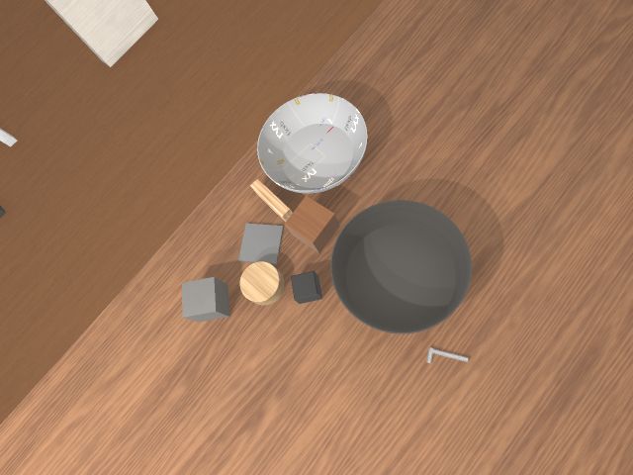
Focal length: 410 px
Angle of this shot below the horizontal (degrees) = 68
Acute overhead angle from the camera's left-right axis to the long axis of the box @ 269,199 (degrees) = 47
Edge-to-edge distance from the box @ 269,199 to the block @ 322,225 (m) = 0.012
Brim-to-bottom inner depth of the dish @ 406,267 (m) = 0.047
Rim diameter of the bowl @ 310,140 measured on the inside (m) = 0.130
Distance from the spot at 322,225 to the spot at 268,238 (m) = 0.082
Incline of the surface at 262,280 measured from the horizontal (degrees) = 0
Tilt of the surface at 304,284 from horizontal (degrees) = 0
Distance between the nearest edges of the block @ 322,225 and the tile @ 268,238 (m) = 0.014
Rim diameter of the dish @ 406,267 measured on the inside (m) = 0.135
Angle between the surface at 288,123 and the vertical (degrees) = 36
